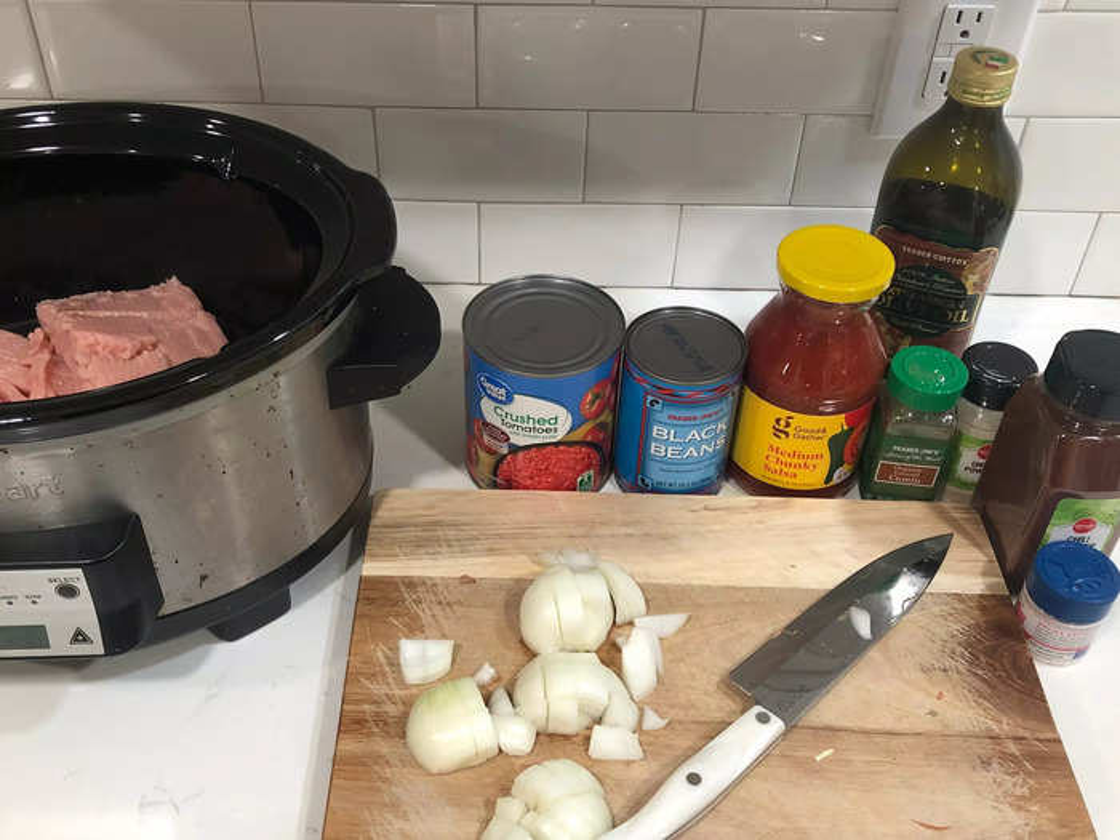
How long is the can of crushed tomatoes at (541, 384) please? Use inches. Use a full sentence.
The longest side of the can of crushed tomatoes at (541, 384) is approximately 5.2 inches.

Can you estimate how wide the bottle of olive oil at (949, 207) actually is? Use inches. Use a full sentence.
The breadth of the bottle of olive oil at (949, 207) is about 3.3 inches.

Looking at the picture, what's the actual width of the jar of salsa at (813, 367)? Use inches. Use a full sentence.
The jar of salsa at (813, 367) measures 3.2 inches across.

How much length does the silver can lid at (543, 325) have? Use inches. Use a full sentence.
The length of the silver can lid at (543, 325) is about 3.9 inches.

